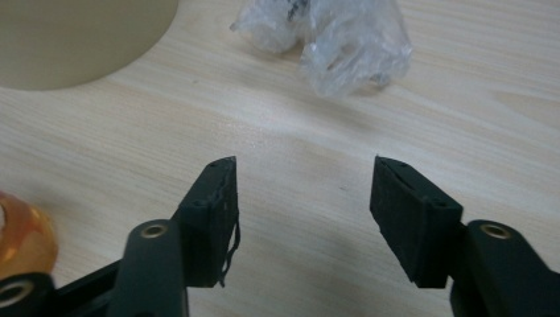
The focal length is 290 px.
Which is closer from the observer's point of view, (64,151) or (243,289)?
(243,289)

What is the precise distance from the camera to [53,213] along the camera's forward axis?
0.128 meters

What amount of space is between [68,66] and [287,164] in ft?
0.413

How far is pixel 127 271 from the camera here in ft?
0.172

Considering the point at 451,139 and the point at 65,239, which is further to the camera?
the point at 451,139

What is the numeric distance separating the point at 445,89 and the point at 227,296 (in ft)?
0.507

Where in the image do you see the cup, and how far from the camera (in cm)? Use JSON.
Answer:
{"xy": [21, 231], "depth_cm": 10.2}

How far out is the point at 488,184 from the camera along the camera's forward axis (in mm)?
134

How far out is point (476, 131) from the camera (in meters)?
0.147

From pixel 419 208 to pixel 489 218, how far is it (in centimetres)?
8.4

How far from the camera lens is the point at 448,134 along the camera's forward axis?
0.480ft

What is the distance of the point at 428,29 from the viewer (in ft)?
0.595

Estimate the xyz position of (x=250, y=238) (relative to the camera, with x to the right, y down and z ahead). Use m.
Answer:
(-0.012, 0.034, 0.123)

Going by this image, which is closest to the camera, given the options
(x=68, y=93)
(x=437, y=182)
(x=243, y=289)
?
(x=243, y=289)

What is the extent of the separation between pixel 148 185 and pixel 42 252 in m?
0.045

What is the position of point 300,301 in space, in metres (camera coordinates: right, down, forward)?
(0.008, 0.056, 0.112)

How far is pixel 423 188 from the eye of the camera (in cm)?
7.4

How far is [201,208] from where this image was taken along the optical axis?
66 mm
